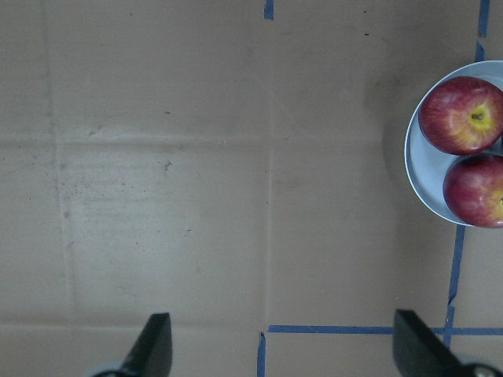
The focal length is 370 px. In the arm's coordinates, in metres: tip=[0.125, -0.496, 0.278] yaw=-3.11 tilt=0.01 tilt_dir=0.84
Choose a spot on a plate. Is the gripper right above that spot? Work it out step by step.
Plate: pixel (427, 164)
Going straight down, the gripper lands at: (266, 213)
Gap right in the picture ~ 0.180 m
Gap up in the picture ~ 0.054 m
Picture right, in the arm's axes = (cos(yaw), sin(yaw)) = (cos(-3.11), sin(-3.11)) = (-1.000, -0.032)
Picture up, in the arm's axes = (-sin(yaw), cos(yaw)) = (0.032, -1.000)
Move = gap right * picture right + gap up * picture up = 0.180 * (-1.000, -0.032) + 0.054 * (0.032, -1.000) = (-0.178, -0.060) m
Target = tip + move = (0.125, -0.496) + (-0.178, -0.060) = (-0.053, -0.556) m
Distance to move = sqrt((-0.178)**2 + (-0.060)**2) = 0.188 m
Lined up (within 0.02 m)? 0.188 >= 0.02, so no
